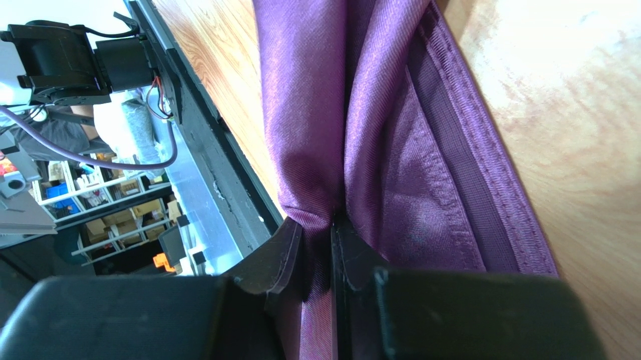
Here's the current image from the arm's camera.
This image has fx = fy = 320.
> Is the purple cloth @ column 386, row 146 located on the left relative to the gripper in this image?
No
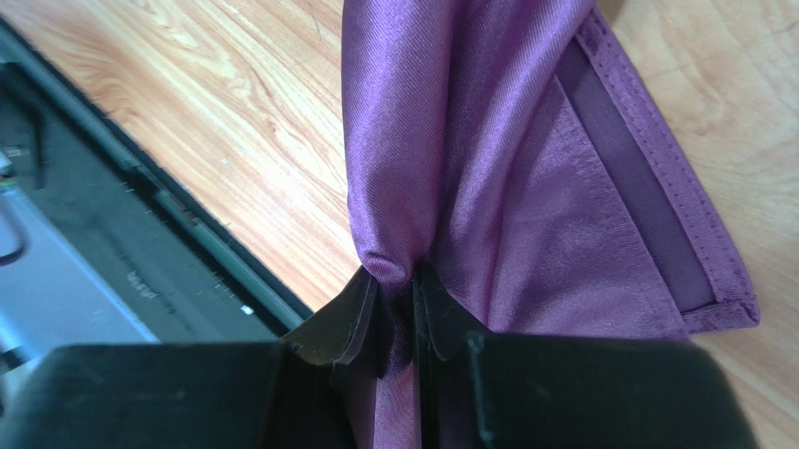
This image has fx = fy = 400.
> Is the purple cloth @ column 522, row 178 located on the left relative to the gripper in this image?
No
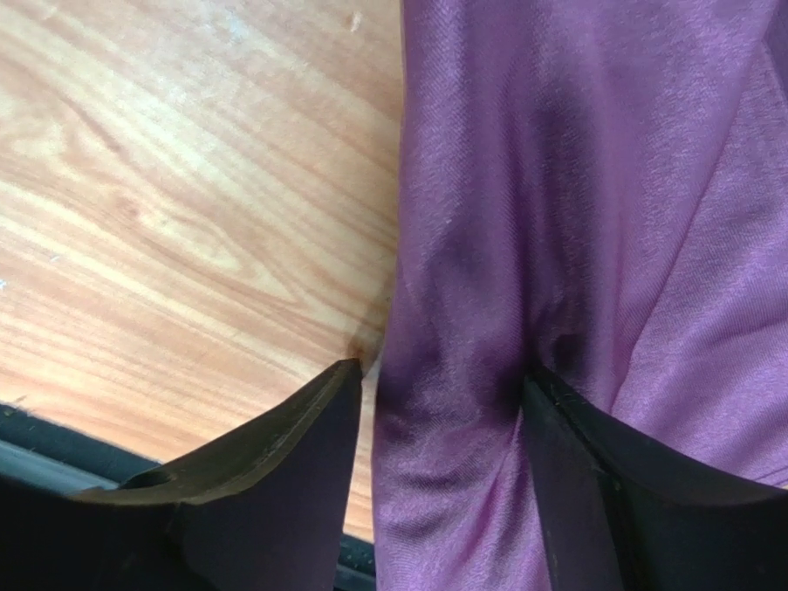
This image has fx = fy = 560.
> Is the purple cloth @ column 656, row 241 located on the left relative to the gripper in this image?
No
